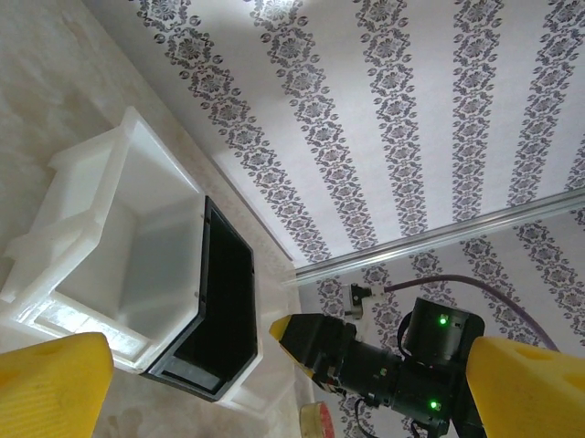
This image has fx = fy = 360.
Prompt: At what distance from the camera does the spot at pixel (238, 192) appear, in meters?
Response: 0.751 meters

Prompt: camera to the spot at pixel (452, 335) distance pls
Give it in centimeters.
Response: 36.2 centimeters

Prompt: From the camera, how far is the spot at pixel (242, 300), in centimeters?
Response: 42.7 centimeters

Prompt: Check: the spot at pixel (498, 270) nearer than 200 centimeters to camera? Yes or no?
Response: Yes

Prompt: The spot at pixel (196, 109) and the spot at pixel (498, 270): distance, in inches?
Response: 31.1 inches

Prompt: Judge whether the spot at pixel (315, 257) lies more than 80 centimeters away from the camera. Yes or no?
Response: Yes

